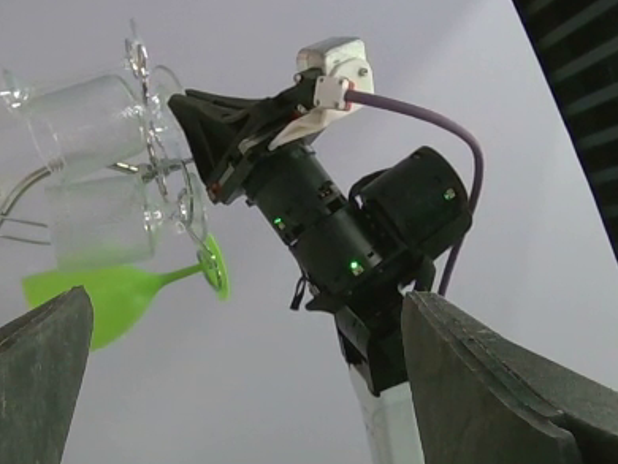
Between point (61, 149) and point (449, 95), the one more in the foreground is point (61, 149).
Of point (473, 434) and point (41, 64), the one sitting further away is point (41, 64).
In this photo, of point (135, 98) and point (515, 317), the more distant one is point (515, 317).
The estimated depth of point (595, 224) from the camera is 94.9 centimetres.
